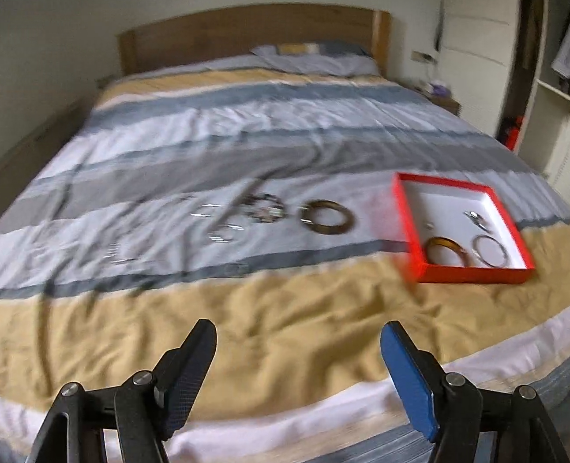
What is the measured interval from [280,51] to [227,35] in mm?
369

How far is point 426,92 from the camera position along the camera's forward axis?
1621 mm

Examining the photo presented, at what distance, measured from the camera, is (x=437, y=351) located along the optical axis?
0.240 meters

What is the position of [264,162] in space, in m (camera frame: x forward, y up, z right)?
(0.538, 0.141, -0.043)

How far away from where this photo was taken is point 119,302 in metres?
0.291

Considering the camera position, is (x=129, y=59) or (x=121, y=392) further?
(x=129, y=59)

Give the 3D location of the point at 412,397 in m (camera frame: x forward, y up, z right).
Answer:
(0.069, -0.053, 0.041)

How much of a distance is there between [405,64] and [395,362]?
2.256 meters

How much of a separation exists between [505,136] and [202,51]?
6.706 ft

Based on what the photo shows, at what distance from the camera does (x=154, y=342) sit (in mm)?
252

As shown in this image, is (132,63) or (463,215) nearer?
(463,215)

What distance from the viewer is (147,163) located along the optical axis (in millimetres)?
571

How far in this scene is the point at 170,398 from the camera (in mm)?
61

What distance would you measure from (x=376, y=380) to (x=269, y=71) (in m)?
1.487

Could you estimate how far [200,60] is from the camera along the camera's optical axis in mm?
1471

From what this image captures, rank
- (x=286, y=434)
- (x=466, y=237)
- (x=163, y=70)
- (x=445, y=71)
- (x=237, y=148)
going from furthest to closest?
(x=445, y=71) > (x=163, y=70) > (x=237, y=148) > (x=466, y=237) > (x=286, y=434)

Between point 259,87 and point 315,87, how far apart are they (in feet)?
0.822

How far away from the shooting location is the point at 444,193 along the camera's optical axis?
442 mm

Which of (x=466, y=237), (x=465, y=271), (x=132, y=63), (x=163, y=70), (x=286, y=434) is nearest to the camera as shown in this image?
(x=286, y=434)

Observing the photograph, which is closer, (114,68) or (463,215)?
(463,215)

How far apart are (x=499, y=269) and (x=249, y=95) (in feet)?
3.382

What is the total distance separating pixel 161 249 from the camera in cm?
36.1

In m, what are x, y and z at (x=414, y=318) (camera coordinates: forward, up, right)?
(0.272, -0.097, 0.147)
